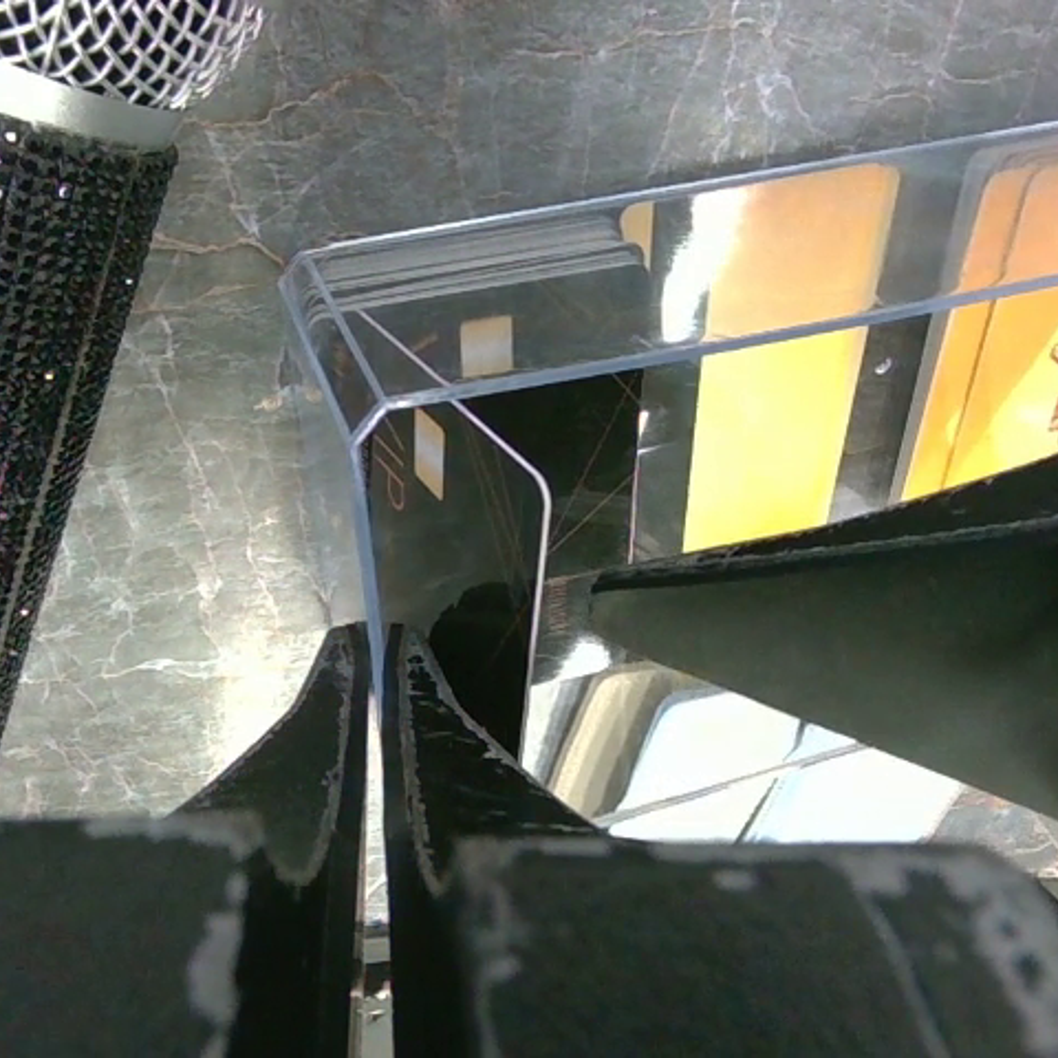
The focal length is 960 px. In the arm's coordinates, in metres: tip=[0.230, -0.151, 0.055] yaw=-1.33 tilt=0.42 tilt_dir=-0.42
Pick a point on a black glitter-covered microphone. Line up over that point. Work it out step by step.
Black glitter-covered microphone: at (9, 111)
Spot straight below the gripper: (313, 494)
Error right in the image: about -0.039 m
Error up in the image: about 0.079 m
Image right, in the arm's axes = (cos(yaw), sin(yaw)) = (cos(-1.33), sin(-1.33)) = (0.238, -0.971)
Image up, in the arm's axes = (-sin(yaw), cos(yaw)) = (0.971, 0.238)
Move = error right * image right + error up * image up = -0.039 * (0.238, -0.971) + 0.079 * (0.971, 0.238) = (0.067, 0.057) m
Goal = tip + move = (0.230, -0.151) + (0.067, 0.057) = (0.297, -0.094) m
Distance to move = sqrt(0.067^2 + 0.057^2) = 0.088 m
Lined up to begin with (within 0.02 m)? 0.088 >= 0.02, so no
